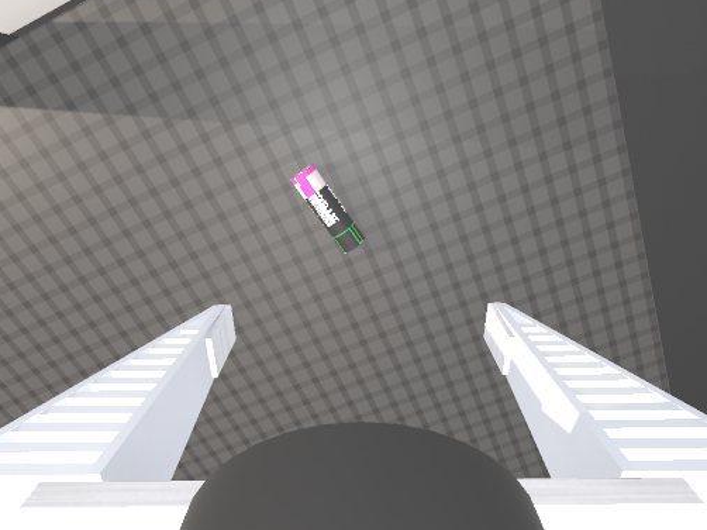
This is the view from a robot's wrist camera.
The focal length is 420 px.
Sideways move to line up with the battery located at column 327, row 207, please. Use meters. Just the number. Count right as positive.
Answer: -0.023
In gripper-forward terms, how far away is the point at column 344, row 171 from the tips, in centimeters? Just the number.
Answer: 20.3
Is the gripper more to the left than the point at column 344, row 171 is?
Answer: no
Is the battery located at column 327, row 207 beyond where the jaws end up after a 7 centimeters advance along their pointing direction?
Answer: yes
